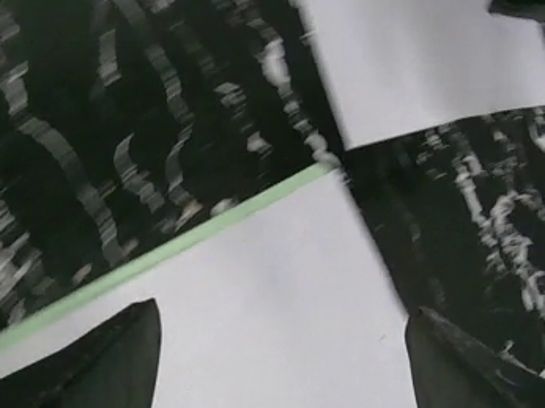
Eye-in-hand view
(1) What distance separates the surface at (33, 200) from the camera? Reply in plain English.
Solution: I'd say 0.30m.
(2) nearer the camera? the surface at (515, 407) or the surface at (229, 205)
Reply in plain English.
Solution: Going with the surface at (515, 407).
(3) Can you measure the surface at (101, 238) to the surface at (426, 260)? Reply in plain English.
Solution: I get 0.21m.
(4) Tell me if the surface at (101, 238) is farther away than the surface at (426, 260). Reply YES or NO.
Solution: NO.
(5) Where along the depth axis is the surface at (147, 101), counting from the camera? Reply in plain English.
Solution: About 0.33m.
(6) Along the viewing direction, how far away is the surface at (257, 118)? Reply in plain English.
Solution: It's about 0.36m away.
